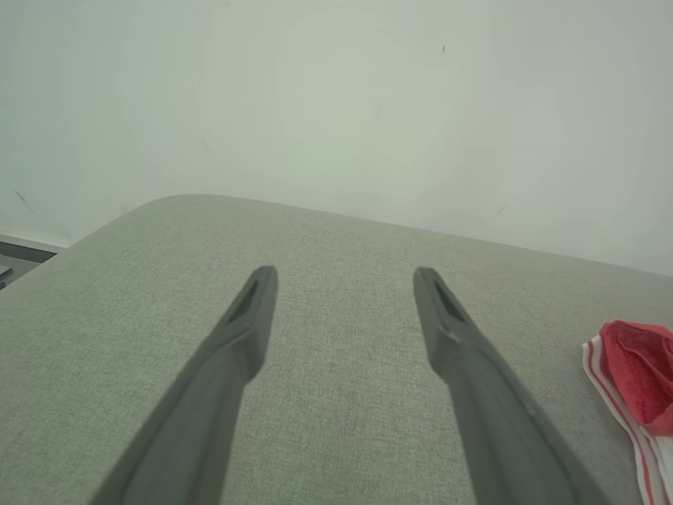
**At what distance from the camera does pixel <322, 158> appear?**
64.9 centimeters

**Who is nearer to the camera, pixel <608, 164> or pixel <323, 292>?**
pixel <323, 292>

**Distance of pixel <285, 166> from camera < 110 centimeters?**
yes

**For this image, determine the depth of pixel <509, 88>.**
56.7 centimeters

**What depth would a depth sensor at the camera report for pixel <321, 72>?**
58.6 centimeters

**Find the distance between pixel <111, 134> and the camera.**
66.9 centimeters

